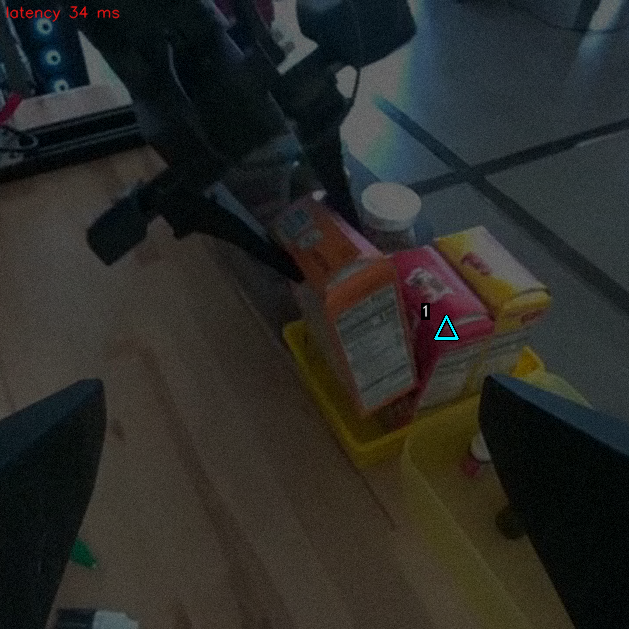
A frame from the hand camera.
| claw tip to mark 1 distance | 24cm |
